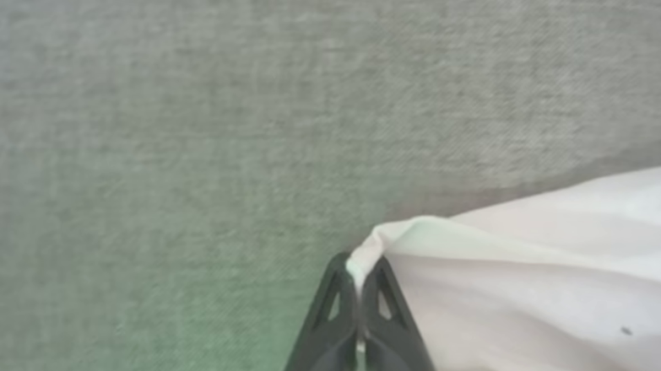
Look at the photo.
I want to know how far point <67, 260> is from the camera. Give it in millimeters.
113
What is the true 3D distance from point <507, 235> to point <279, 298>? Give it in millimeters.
61
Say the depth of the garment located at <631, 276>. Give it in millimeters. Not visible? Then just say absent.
95
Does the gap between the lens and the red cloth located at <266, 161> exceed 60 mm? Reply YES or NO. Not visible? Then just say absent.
absent
